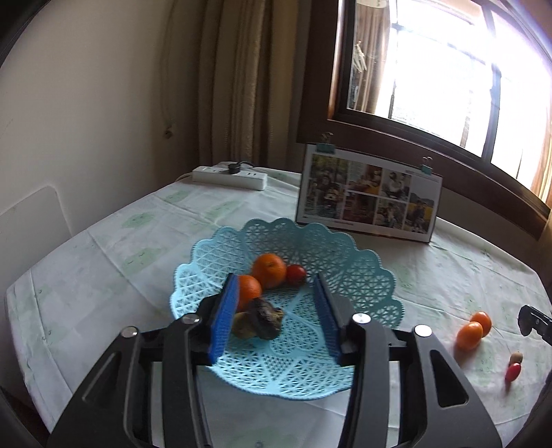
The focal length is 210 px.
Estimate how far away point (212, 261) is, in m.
0.224
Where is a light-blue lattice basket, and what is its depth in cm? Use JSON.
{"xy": [345, 248], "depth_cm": 25.1}
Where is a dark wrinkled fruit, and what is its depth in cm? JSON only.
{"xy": [264, 319], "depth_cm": 16.2}
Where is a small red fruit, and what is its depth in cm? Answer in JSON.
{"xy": [296, 274], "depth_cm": 23.9}
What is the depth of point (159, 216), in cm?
35.2
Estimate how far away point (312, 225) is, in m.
0.272
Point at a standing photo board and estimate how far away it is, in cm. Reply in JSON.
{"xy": [369, 193], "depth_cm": 34.9}
